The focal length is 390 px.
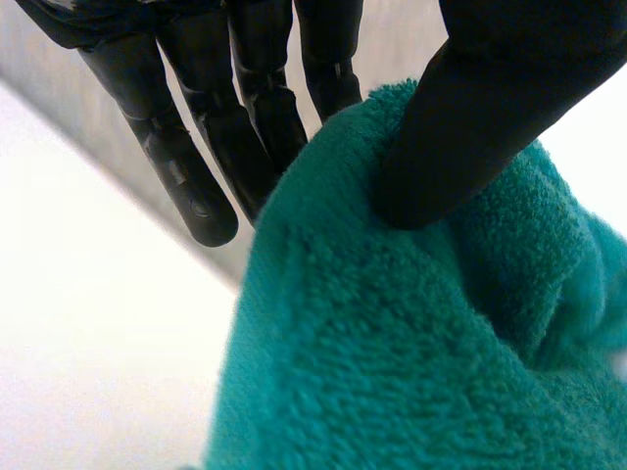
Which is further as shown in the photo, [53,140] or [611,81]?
[53,140]

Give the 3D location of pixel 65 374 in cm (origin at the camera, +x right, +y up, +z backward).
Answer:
(-31.7, -17.3, -48.4)

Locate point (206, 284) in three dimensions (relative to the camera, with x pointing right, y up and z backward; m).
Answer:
(-0.167, -0.071, -0.593)

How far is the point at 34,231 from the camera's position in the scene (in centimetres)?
51.3

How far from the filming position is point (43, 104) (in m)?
0.547

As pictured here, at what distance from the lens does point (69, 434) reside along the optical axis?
46.5 cm

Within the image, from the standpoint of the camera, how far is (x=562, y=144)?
439mm

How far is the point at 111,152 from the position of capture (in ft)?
1.806

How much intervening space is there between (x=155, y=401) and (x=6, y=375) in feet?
0.575

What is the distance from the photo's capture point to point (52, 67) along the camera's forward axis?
0.521 meters

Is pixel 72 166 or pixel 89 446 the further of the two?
pixel 72 166

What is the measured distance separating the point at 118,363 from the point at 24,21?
1.561 ft

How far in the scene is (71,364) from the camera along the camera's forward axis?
1.607 feet

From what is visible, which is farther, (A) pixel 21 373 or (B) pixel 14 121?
(B) pixel 14 121

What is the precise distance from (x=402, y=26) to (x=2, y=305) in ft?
2.069

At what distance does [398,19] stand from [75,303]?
57.8 cm

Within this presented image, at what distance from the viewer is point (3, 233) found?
49.9cm

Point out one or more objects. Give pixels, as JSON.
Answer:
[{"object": "green towel", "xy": [411, 353]}]
